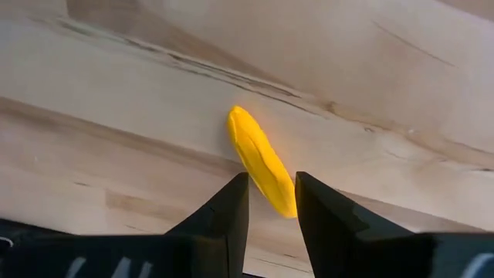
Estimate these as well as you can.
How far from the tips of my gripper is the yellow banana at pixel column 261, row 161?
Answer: 0.012 metres.
